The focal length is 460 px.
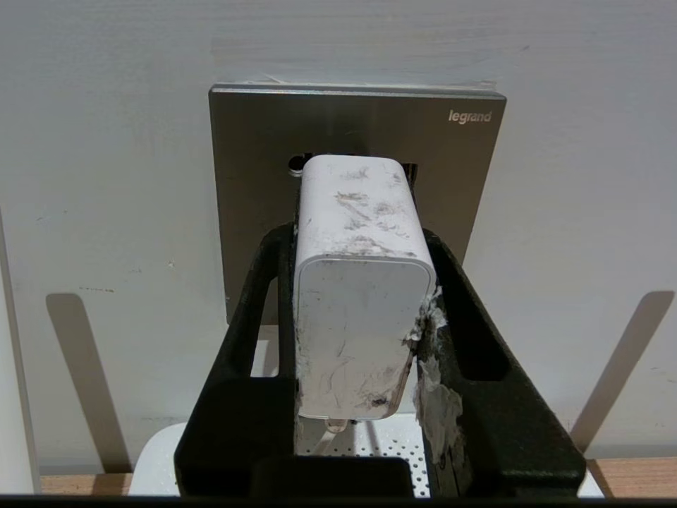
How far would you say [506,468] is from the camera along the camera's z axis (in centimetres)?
6.1

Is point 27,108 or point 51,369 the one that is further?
point 51,369

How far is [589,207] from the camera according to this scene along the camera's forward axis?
0.577 feet

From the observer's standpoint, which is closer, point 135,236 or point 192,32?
point 192,32

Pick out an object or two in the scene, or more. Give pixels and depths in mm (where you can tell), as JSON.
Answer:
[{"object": "socket", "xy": [254, 177], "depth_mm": 143}, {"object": "adapter", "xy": [362, 282]}]

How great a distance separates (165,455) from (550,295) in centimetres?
18.3

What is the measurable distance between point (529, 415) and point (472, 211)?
0.100 meters

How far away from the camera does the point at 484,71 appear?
144 mm

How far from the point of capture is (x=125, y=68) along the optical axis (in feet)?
0.433

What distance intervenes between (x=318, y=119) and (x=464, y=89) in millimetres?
47

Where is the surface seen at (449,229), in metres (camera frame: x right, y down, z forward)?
(0.038, -0.008, 0.163)

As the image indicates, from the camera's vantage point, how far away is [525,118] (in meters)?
0.154

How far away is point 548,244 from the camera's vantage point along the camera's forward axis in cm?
18.3

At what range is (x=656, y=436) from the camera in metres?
0.264

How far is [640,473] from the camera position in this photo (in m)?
0.259

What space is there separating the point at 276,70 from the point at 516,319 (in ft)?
0.470

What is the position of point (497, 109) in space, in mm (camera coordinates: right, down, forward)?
(48, -44, 141)
